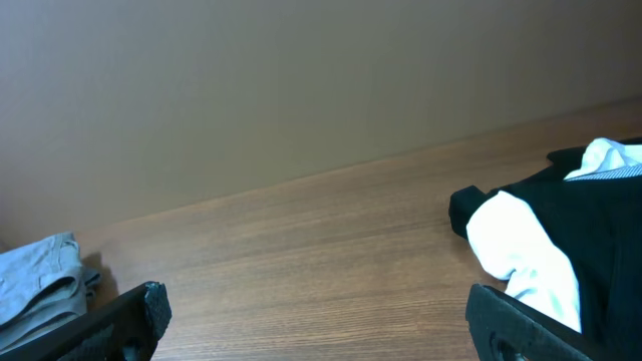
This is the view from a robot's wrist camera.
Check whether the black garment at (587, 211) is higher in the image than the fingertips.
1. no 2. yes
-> 2
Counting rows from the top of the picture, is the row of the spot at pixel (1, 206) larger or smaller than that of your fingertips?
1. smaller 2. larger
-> 1
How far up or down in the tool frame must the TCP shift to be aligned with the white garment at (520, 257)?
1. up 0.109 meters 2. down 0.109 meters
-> 2
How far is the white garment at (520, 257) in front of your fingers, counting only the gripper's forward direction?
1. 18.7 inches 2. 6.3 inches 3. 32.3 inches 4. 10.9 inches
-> 2
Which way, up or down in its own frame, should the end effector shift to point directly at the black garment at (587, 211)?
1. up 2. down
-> 2
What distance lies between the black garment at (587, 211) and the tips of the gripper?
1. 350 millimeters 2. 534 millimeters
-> 1
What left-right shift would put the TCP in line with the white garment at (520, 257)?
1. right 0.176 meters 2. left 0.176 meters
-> 1
